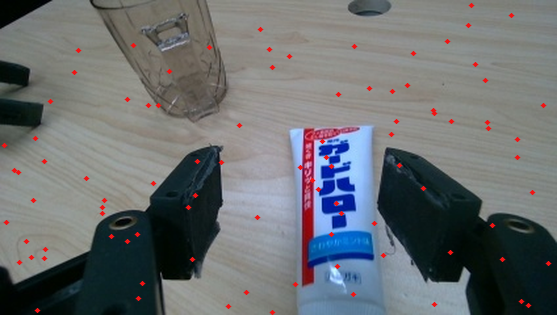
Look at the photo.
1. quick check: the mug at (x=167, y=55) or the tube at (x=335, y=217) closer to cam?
the tube
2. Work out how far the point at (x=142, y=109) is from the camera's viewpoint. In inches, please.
approximately 10.8 inches
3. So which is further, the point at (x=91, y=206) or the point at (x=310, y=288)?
the point at (x=91, y=206)
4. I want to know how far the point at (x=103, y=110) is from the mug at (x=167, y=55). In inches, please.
approximately 4.8 inches
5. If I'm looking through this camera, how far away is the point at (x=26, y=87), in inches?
approximately 13.0 inches
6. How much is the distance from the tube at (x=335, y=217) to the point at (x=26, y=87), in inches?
approximately 15.3 inches
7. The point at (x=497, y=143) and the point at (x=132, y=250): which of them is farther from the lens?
the point at (x=497, y=143)
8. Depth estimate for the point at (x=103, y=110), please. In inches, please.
approximately 11.1 inches
